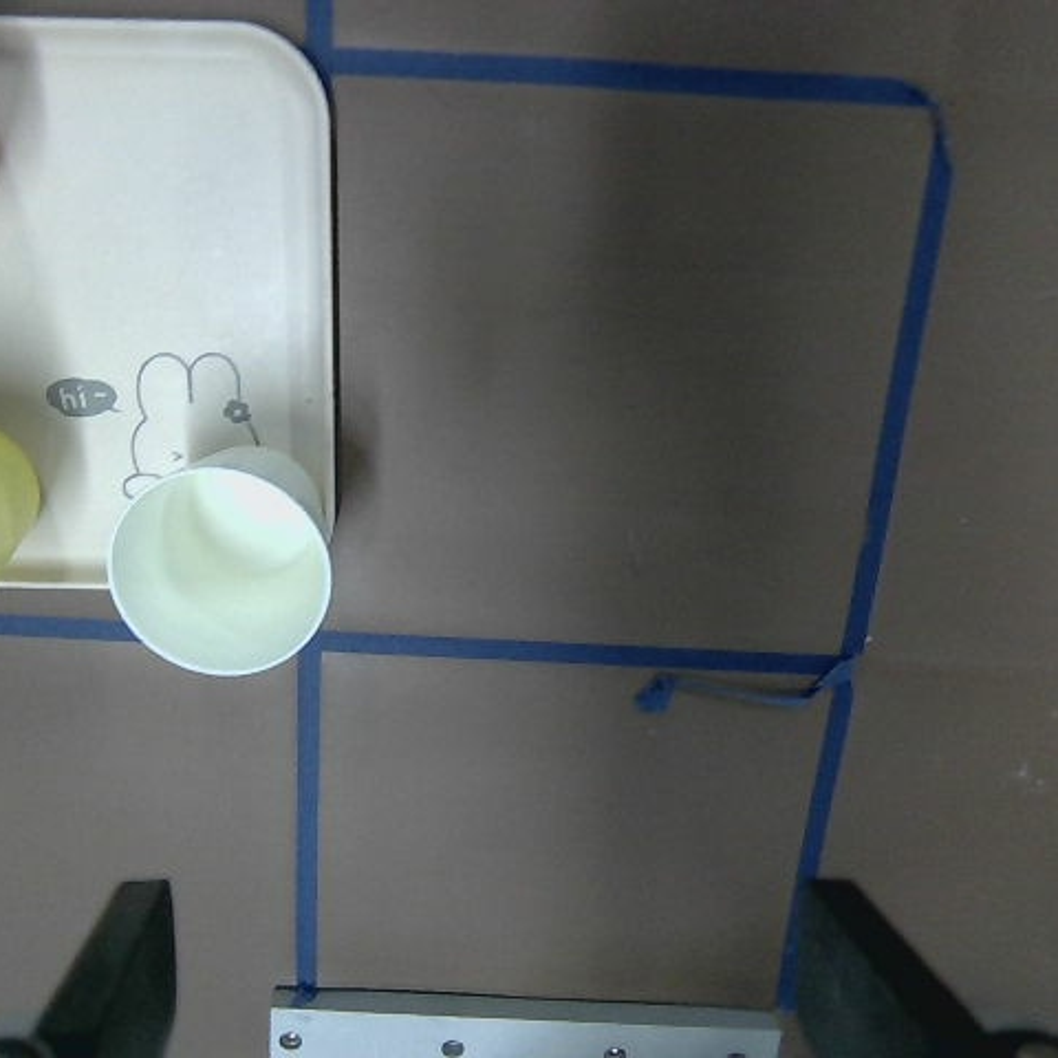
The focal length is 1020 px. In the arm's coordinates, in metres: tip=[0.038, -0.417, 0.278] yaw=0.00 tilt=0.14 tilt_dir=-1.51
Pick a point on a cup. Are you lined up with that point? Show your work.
Cup: pixel (221, 560)
Where the gripper would land: (442, 505)
Gap right in the image ≈ -0.095 m
Gap up in the image ≈ -0.022 m
Image right, in the arm's axes = (cos(yaw), sin(yaw)) = (cos(0.00), sin(0.00)) = (1.000, 0.000)
Image up, in the arm's axes = (-sin(yaw), cos(yaw)) = (0.000, 1.000)
Move = gap right × image right + gap up × image up = -0.095 × (1.000, 0.000) + (-0.022) × (0.000, 1.000) = (-0.095, -0.022) m
Goal = tip + move = (0.038, -0.417) + (-0.095, -0.022) = (-0.057, -0.439) m
Length of the move = √((-0.095)² + (-0.022)²) = 0.098 m
Lined up (within 0.02 m)? 0.098 ≥ 0.02, so no
